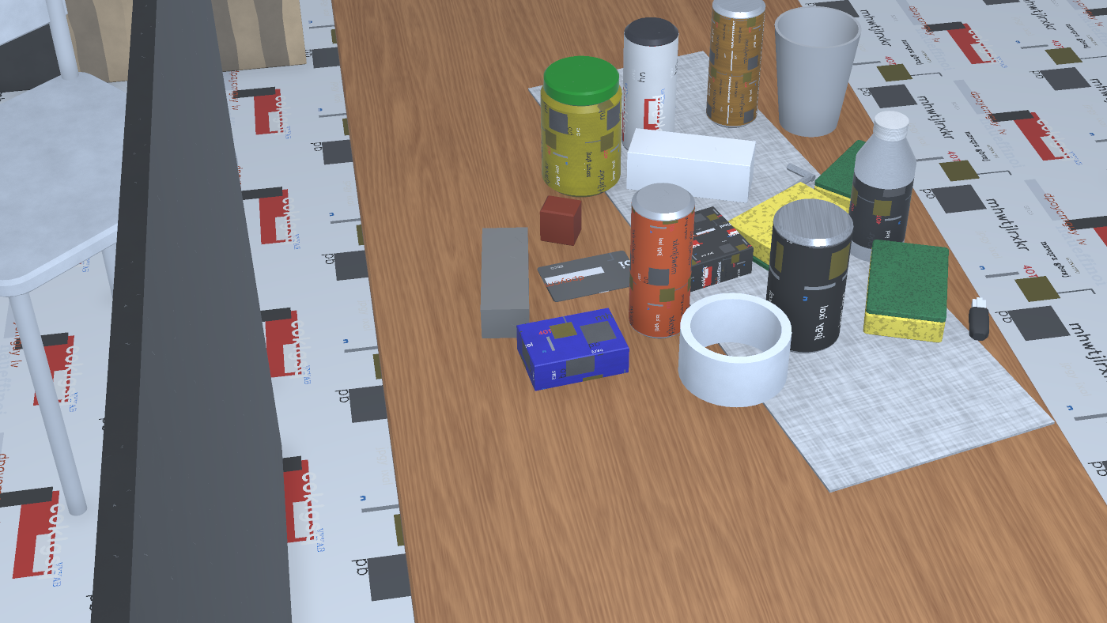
far object the can at (810, 270) vs the block at (692, 164)	The block.
the roll of tape at (738, 327) width across	0.09 meters.
grip width for the can at (810, 270)	0.06 meters.
viewer distance to the roll of tape at (738, 327)	1.39 meters.
the can at (810, 270) length estimate	0.13 meters.
